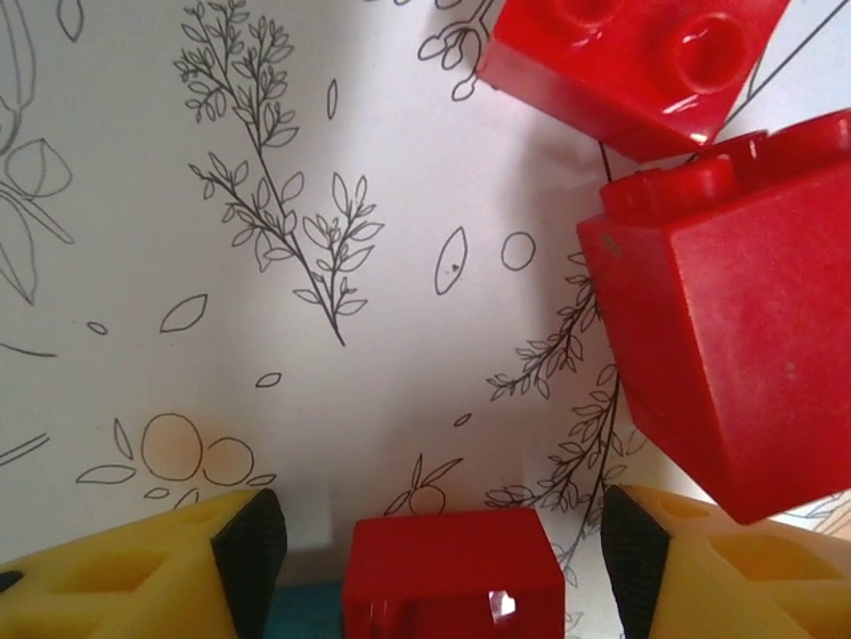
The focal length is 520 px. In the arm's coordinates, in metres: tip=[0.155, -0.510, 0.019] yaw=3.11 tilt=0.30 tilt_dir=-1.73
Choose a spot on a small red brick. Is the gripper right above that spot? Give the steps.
Small red brick: at (452, 579)
Going straight down, the gripper lands at: (440, 510)
Gap right in the image ~ 0.001 m
Gap up in the image ~ -0.002 m
Image right, in the arm's axes = (cos(yaw), sin(yaw)) = (cos(3.11), sin(3.11)) = (-1.000, 0.032)
Image up, in the arm's axes = (-sin(yaw), cos(yaw)) = (-0.032, -1.000)
Move = gap right * image right + gap up * image up = 0.001 * (-1.000, 0.032) + (-0.002) * (-0.032, -1.000) = (-0.001, 0.002) m
New position = tip + move = (0.155, -0.510) + (-0.001, 0.002) = (0.154, -0.508) m
Distance to move = sqrt((-0.001)**2 + 0.002**2) = 0.002 m
Lined up (within 0.02 m)? 0.002 < 0.02, so yes
